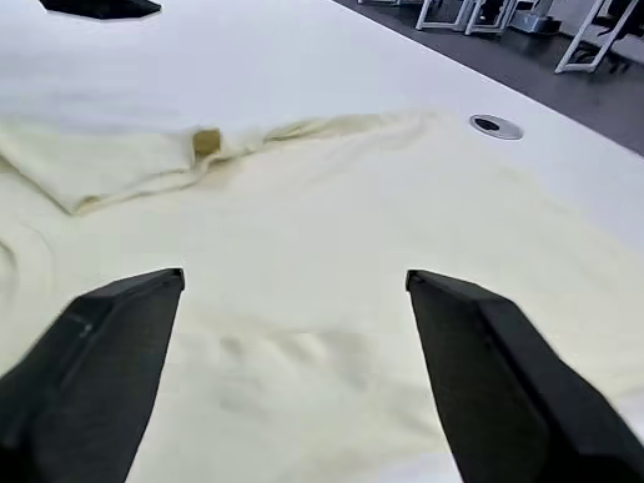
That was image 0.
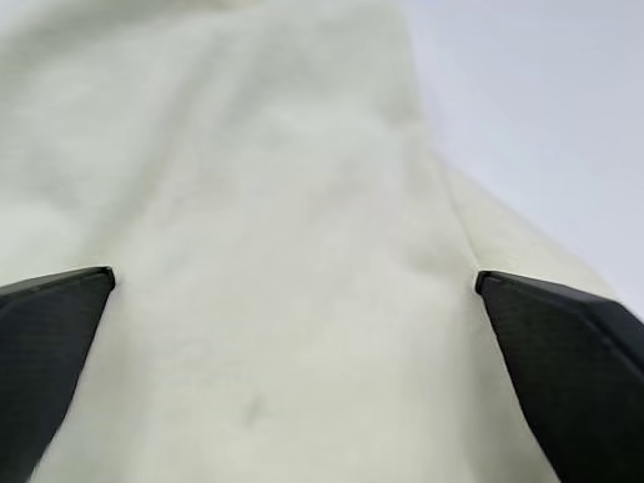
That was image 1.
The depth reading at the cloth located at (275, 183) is 114 mm.
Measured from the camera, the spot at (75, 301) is 79 mm away.
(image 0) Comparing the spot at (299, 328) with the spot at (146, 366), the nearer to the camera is the spot at (146, 366).
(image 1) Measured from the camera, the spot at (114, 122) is 111 mm away.
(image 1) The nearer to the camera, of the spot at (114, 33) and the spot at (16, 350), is the spot at (16, 350).
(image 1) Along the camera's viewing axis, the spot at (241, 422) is 80 mm out.
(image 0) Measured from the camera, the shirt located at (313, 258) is 228 mm away.
